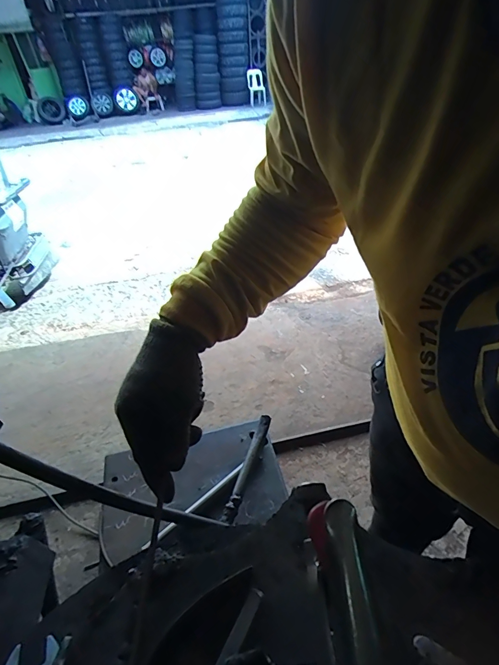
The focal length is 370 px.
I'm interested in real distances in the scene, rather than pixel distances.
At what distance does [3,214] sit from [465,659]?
2790 millimetres

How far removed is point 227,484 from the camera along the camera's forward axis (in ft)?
2.146

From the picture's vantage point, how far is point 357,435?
1325mm

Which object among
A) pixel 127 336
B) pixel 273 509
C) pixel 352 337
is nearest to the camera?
pixel 273 509

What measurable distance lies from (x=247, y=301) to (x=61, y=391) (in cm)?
165.9

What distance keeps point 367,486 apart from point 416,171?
3.833 feet

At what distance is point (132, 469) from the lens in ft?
2.274

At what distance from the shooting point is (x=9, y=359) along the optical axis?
204.0cm

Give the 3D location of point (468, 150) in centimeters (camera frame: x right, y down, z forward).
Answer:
(10.7, -8.9, 18.1)

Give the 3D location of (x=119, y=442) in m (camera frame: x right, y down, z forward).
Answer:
(-0.491, 0.415, 1.395)

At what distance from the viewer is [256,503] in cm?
63.9

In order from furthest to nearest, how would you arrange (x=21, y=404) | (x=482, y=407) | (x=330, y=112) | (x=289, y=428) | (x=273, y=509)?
(x=21, y=404) → (x=289, y=428) → (x=273, y=509) → (x=482, y=407) → (x=330, y=112)

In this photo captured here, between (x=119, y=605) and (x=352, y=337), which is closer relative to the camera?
(x=119, y=605)

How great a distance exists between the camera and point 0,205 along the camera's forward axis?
7.373ft

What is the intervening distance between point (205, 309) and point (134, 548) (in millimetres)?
473

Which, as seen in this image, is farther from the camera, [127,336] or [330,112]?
[127,336]

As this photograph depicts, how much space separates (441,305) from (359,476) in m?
1.096

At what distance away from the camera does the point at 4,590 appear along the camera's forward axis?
0.325 meters

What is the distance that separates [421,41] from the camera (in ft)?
0.562

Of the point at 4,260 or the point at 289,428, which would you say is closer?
the point at 289,428

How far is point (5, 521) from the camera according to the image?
3.714 ft

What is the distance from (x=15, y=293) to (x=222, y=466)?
7.911ft

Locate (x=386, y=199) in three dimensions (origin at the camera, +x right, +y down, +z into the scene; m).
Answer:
(0.086, -0.084, 0.232)
